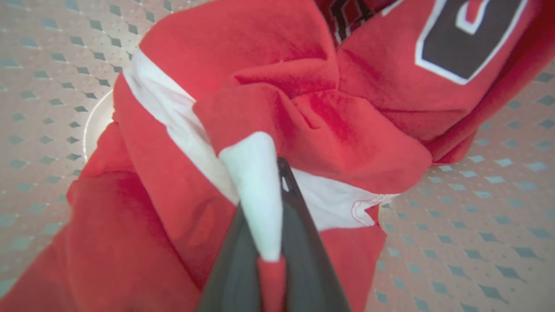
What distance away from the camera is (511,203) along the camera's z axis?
4.29 inches

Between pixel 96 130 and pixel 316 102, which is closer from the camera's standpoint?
pixel 316 102

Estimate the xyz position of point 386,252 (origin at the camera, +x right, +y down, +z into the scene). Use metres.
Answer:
(0.073, 0.070, 0.140)

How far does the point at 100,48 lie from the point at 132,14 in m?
0.025

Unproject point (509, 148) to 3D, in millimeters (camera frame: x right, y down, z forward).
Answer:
(143, 0, 124)

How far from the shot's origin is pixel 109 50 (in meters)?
0.111

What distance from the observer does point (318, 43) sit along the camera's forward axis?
3.47 inches

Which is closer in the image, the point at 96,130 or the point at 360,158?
the point at 360,158

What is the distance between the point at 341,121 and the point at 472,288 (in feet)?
0.335

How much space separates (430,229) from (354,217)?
1.99 inches

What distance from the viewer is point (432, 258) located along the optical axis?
0.118 m

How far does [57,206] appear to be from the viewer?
0.359ft

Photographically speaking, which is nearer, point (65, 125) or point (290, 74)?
point (290, 74)

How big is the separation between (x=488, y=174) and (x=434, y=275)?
73 mm

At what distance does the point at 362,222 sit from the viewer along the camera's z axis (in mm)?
137

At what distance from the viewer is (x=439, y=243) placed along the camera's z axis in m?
0.123

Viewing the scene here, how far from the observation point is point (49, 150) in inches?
4.37

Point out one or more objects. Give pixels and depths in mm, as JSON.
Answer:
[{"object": "basket floor", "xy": [477, 194], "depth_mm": 127}, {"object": "clothing", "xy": [347, 129], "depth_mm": 100}]
